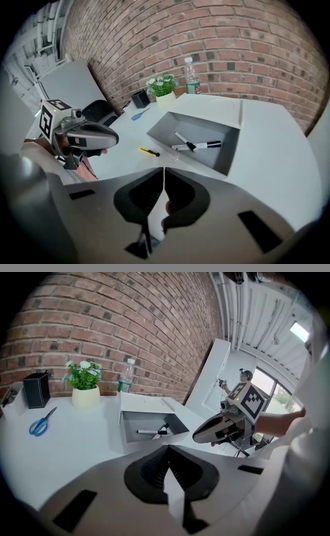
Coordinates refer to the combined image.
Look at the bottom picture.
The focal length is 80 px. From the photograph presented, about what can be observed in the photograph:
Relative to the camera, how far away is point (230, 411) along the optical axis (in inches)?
6.09

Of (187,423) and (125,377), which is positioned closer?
(125,377)

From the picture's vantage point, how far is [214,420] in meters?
0.203

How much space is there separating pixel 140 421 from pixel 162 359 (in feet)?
1.702

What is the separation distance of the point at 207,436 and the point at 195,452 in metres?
0.108

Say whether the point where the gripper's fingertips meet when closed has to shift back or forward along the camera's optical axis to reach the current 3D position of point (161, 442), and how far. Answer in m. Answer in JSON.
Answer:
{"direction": "forward", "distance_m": 0.116}

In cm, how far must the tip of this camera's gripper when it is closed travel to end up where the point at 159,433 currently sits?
16.8

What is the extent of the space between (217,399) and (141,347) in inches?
82.39

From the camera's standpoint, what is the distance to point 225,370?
68.87 inches

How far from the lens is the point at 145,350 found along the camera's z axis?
434 millimetres

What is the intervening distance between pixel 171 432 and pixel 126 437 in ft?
0.598

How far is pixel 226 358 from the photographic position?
106.0cm

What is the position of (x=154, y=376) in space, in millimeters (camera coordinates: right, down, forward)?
(-97, -238, 615)

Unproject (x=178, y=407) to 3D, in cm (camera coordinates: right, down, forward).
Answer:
(10.1, 1.9, 68.5)

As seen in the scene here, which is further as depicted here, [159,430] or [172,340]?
[172,340]

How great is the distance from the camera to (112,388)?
1.332 ft

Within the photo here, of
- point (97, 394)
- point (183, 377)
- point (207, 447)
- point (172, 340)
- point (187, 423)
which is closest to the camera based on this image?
point (97, 394)

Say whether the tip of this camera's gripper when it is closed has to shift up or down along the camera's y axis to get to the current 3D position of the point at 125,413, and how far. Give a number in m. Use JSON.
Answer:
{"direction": "up", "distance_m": 0.026}

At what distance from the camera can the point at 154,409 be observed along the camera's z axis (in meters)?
0.317

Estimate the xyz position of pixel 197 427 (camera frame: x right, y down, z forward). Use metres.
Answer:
(0.194, 0.145, 0.468)

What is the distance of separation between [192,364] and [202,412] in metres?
0.762

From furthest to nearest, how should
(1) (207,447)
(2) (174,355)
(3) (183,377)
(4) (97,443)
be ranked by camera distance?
(3) (183,377) → (2) (174,355) → (1) (207,447) → (4) (97,443)

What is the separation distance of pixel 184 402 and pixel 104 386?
1.281m

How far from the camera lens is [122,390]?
341 mm

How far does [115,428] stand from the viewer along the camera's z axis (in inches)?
9.15

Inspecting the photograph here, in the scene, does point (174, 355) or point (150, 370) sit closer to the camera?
point (150, 370)

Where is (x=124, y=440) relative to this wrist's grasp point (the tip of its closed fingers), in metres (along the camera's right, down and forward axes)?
(-0.114, 0.036, 0.061)
